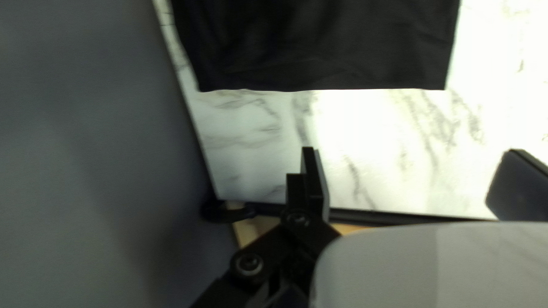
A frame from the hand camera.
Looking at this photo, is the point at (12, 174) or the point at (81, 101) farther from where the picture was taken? The point at (81, 101).
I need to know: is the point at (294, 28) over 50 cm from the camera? No.
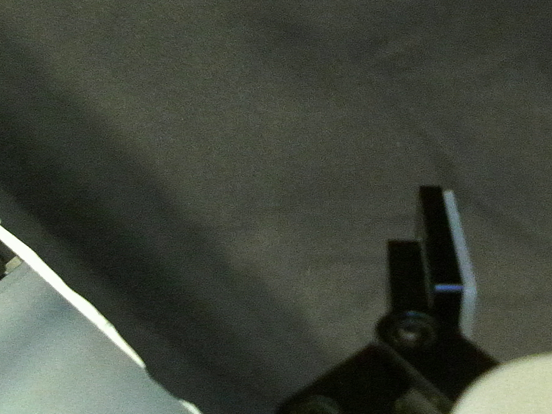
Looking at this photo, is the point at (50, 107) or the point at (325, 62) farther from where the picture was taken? The point at (50, 107).
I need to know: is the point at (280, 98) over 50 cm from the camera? No.
